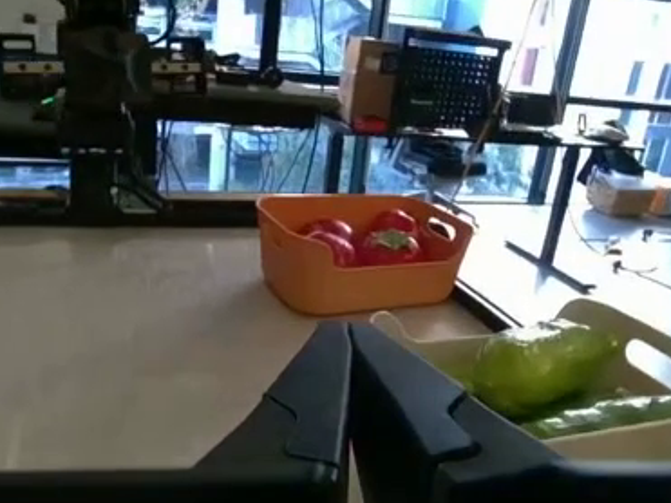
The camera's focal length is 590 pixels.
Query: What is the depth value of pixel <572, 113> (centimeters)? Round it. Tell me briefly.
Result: The z-distance from the camera to pixel <572, 113> is 449 cm.
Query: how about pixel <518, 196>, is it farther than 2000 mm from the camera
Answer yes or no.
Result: yes
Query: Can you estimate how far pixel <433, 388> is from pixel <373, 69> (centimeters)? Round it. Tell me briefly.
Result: The direct distance between pixel <373, 69> and pixel <433, 388> works out to 243 cm.
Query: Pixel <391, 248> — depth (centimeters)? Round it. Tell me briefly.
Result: From the viewpoint of this photo, pixel <391, 248> is 58 cm away.
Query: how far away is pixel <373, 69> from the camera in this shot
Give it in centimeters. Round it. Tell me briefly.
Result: Pixel <373, 69> lies at roughly 239 cm from the camera.
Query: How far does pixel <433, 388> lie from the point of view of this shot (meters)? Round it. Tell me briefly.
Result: In this image, the depth of pixel <433, 388> is roughly 0.08 m.
